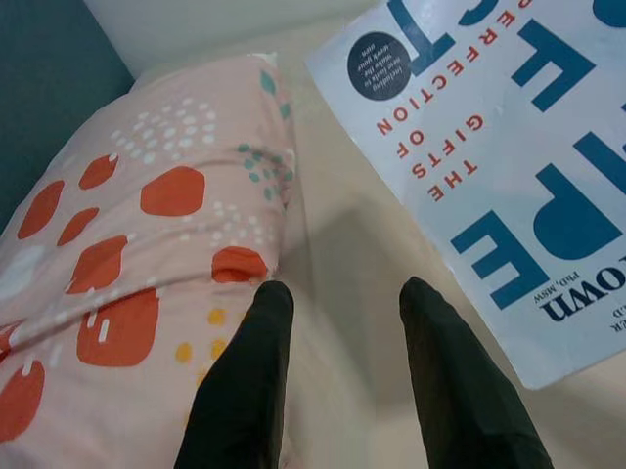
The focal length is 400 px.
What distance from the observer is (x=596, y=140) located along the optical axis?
164mm

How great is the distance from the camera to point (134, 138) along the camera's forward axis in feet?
1.47

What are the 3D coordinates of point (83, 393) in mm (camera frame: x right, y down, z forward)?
(-169, 115, 287)

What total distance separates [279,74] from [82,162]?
292 mm

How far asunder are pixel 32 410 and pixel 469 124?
1.124 feet

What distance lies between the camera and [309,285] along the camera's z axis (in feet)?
1.48

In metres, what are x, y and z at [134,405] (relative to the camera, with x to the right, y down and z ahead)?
(-0.129, 0.121, 0.282)

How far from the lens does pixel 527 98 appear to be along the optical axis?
0.595 ft

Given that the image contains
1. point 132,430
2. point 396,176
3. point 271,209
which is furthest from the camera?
point 271,209

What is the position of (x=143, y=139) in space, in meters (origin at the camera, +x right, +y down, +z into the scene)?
(-0.193, -0.106, 0.444)

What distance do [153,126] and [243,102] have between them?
0.362 feet

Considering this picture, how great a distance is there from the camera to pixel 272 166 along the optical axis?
473 millimetres

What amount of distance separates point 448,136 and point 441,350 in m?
0.15

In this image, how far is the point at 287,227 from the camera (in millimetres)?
510

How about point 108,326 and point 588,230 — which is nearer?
point 588,230

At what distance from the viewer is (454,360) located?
0.236ft

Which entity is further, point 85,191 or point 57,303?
point 85,191

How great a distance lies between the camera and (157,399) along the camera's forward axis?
285mm

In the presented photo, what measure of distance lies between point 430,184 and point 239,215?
0.750 feet

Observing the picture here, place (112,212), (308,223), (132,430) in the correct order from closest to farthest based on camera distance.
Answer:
1. (132,430)
2. (112,212)
3. (308,223)

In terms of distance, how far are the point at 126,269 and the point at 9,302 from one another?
11.0 centimetres

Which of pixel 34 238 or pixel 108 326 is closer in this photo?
pixel 108 326

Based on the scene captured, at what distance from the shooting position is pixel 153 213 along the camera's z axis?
36.8cm
